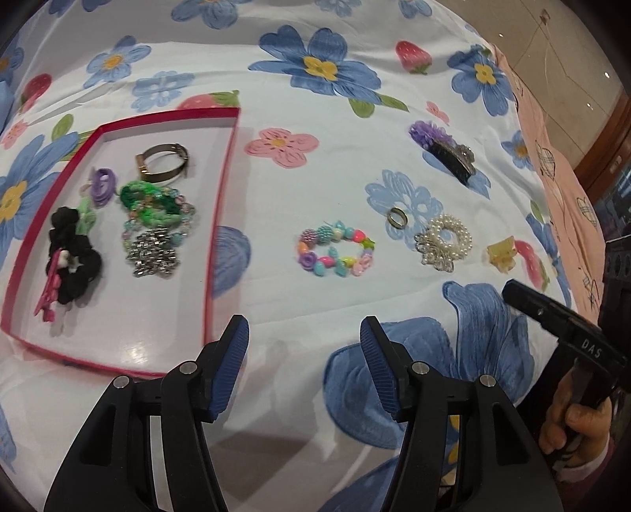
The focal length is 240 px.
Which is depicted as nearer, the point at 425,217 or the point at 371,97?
the point at 425,217

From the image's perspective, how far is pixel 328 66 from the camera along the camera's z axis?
391 mm

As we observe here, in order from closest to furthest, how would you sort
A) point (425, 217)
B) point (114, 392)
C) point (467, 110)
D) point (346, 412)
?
point (114, 392) → point (346, 412) → point (425, 217) → point (467, 110)

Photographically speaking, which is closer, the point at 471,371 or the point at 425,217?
the point at 471,371

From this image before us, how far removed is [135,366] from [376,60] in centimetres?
69.3

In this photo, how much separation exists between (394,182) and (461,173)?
0.513 feet

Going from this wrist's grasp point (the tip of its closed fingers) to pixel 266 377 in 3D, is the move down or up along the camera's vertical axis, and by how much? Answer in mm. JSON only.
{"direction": "down", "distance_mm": 36}

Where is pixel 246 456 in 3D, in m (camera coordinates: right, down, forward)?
(-0.032, 0.110, 0.099)

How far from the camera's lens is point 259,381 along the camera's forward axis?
130mm

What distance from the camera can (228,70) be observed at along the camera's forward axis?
0.31 metres

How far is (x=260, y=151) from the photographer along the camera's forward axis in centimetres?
24.4

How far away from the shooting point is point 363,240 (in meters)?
0.20

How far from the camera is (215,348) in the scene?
8.7 centimetres

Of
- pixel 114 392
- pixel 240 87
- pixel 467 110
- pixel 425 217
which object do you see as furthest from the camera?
pixel 467 110

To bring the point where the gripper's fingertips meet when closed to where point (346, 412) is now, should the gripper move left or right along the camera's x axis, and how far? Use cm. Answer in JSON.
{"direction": "right", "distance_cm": 2.4}

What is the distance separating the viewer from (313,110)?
11.86 inches

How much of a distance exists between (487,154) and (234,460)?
0.76 m

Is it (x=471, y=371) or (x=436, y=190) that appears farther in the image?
(x=436, y=190)

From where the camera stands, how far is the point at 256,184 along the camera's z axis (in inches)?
8.58

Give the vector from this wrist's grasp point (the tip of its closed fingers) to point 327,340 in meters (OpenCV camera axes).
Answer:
(0.015, 0.018, 0.021)

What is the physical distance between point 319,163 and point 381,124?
0.18 m

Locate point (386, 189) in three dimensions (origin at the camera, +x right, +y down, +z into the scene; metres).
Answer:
(0.092, -0.078, 0.253)

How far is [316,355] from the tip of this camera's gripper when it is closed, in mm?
30

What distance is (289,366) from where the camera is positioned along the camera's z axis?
0.14 metres

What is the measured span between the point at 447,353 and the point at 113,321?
0.783 feet

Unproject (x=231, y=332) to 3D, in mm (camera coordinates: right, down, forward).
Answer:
(-31, 31, 98)

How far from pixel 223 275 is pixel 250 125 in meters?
0.21
